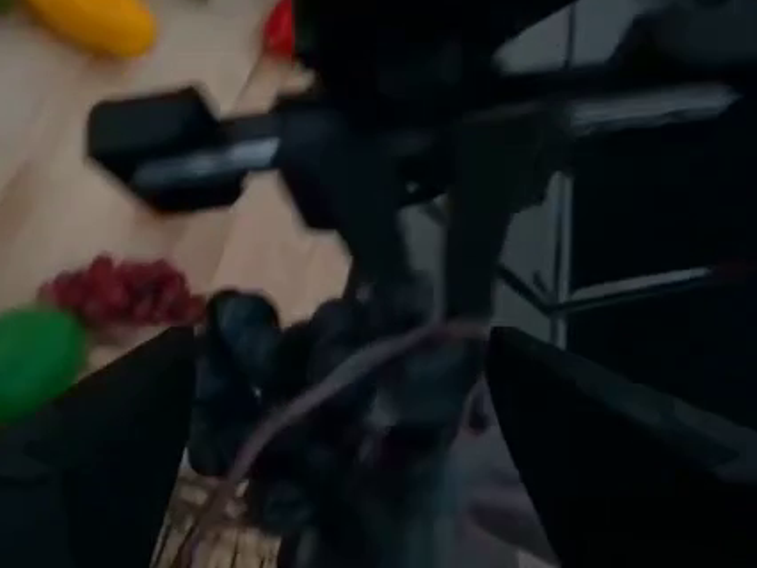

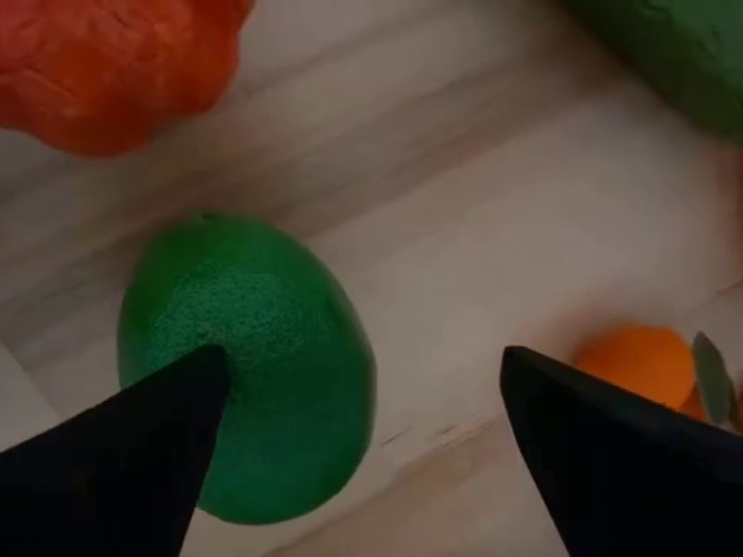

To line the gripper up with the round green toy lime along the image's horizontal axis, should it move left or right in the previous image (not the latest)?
Left
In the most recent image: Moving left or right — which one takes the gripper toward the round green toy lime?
Left
